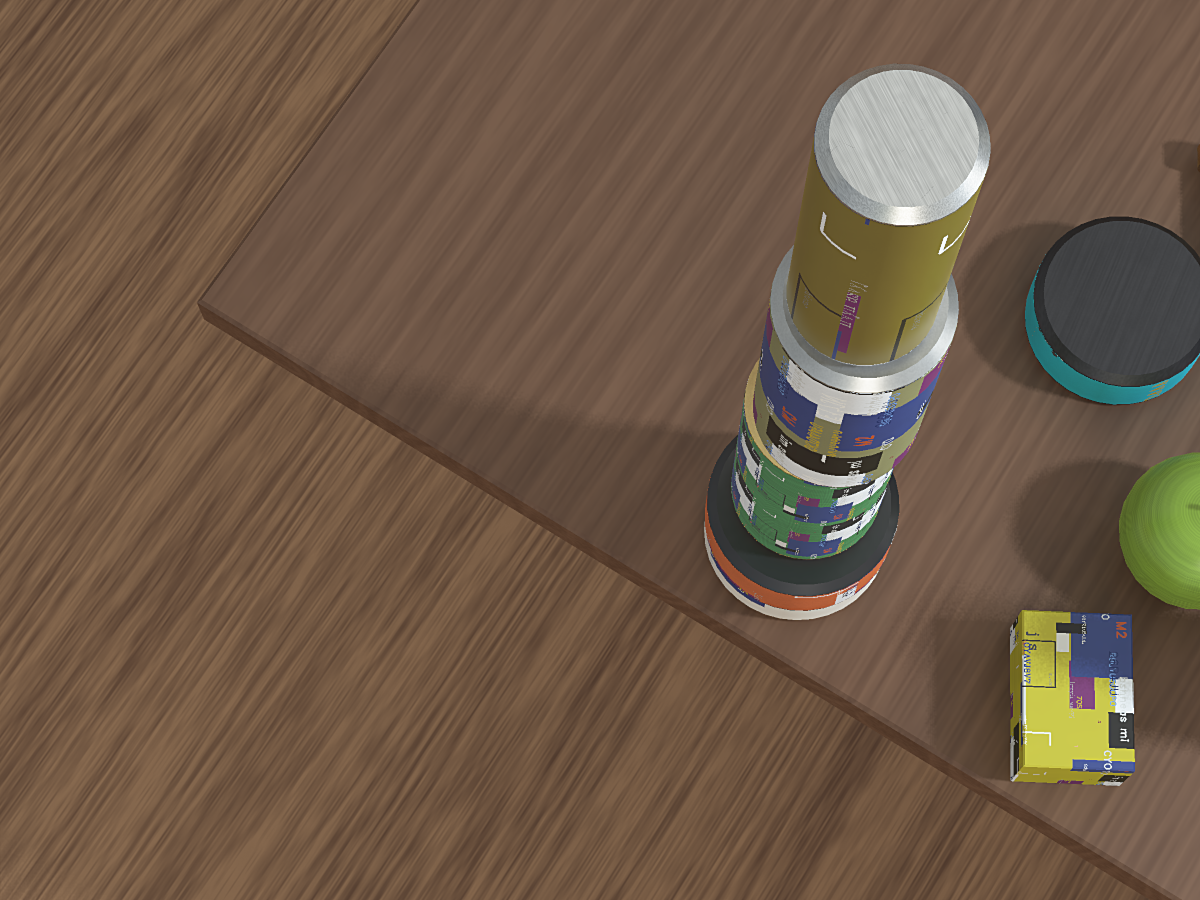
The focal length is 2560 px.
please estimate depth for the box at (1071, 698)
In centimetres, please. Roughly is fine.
113 cm
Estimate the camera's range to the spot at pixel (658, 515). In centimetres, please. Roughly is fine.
120 cm
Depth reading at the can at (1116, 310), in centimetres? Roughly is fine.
119 cm
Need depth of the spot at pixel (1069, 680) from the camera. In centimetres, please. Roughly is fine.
113 cm
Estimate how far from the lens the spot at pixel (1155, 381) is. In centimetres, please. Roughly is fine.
118 cm
